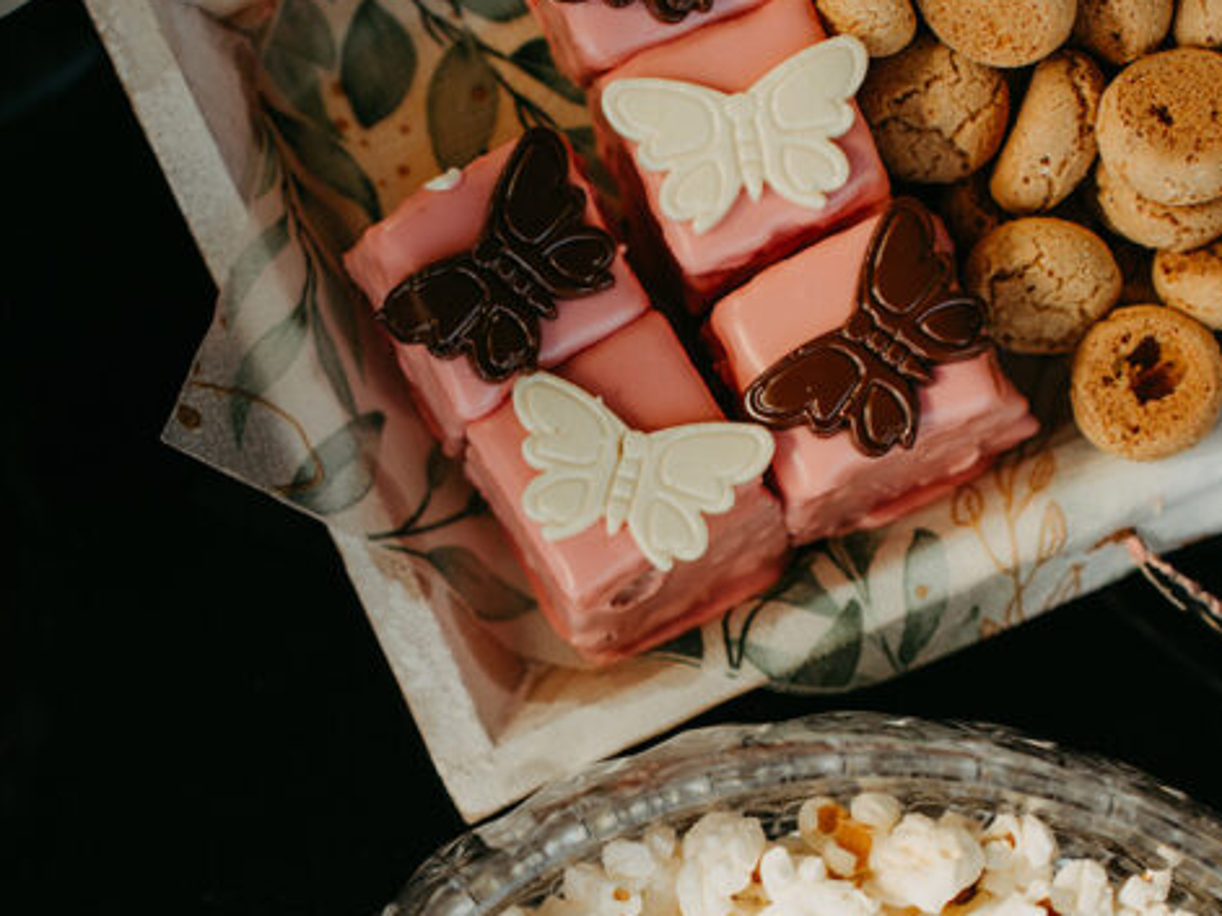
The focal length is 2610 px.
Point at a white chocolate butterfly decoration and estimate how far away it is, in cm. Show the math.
Location: (743, 133)
Endpoints: (631, 154), (852, 112)
Size in pixels = sqrt((852 - 631)^2 + (154 - 112)^2) = 225 px
Actual size ≈ 3.7 cm
Depth = focal length * actual size / size in pixels = 2610 * 3.7 / 225 = 42.9 cm
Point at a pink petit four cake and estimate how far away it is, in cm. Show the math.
Location: (629, 494)
Endpoints: (556, 369), (704, 618)
Size in pixels = sqrt((704 - 556)^2 + (618 - 369)^2) = 290 px
Actual size ≈ 4.8 cm
Depth = focal length * actual size / size in pixels = 2610 * 4.8 / 290 = 43.2 cm
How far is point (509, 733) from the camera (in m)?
0.455
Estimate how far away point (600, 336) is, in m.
0.441
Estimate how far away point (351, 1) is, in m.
0.465
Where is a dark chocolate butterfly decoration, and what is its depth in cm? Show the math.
Location: (875, 341)
Endpoints: (810, 429), (948, 253)
Size in pixels = sqrt((948 - 810)^2 + (429 - 253)^2) = 224 px
Actual size ≈ 3.7 cm
Depth = focal length * actual size / size in pixels = 2610 * 3.7 / 224 = 43.1 cm
